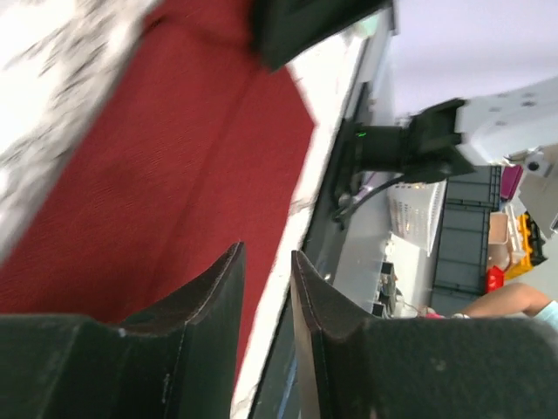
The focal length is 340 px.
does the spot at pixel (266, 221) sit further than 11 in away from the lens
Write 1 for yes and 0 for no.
0

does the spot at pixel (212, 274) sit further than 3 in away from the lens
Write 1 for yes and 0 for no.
1

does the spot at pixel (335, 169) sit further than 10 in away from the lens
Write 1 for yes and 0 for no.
1

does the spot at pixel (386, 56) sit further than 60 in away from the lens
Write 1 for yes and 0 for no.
0

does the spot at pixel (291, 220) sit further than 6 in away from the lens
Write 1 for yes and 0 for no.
1

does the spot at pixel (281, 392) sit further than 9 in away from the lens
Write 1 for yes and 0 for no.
1

